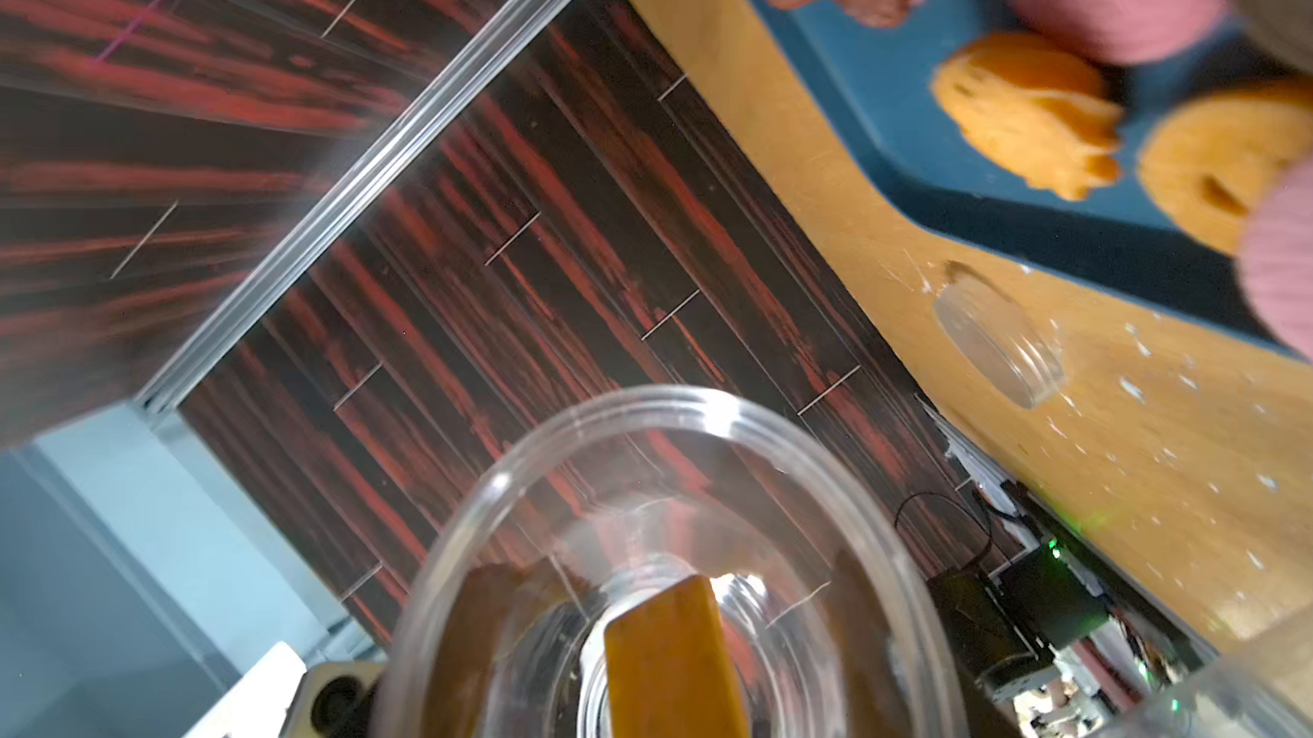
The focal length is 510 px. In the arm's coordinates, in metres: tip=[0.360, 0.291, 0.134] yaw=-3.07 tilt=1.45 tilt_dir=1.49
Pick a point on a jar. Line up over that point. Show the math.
Jar: at (670, 401)
Going straight down, the gripper lands at: (1278, 159)
Error right in the image: about -0.031 m
Error up in the image: about 0.008 m, ignoring height (the point only appears below the landing spot because of the viewpoint)
Image right, in the arm's axes = (cos(yaw), sin(yaw)) = (cos(-3.07), sin(-3.07)) = (-0.997, -0.072)
Image up, in the arm's axes = (-sin(yaw), cos(yaw)) = (0.072, -0.997)
Move = error right * image right + error up * image up = -0.031 * (-0.997, -0.072) + 0.008 * (0.072, -0.997) = (0.031, -0.006) m
New position = tip + move = (0.360, 0.291) + (0.031, -0.006) = (0.391, 0.285) m
Length of the move = sqrt(0.031^2 + (-0.006)^2) = 0.032 m
Already lined up (within 0.02 m)? 0.032 >= 0.02, so no
